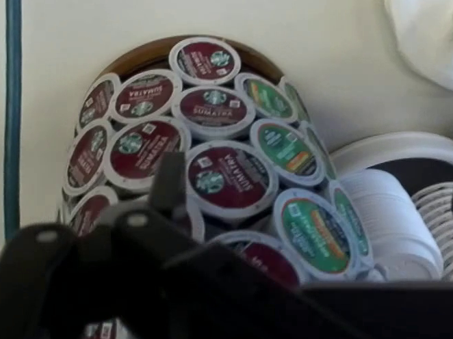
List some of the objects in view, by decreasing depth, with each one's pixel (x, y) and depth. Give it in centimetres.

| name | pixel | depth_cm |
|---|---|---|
| coffee pod | [96, 103] | 36.6 |
| coffee pod | [199, 61] | 35.6 |
| coffee pod | [269, 101] | 34.1 |
| coffee pod | [150, 93] | 33.0 |
| coffee pod | [83, 171] | 30.6 |
| coffee pod | [209, 113] | 30.0 |
| coffee pod | [297, 163] | 28.6 |
| coffee pod | [131, 162] | 27.2 |
| coffee pod | [83, 218] | 26.7 |
| coffee pod | [230, 182] | 24.8 |
| coffee pod | [306, 224] | 24.0 |

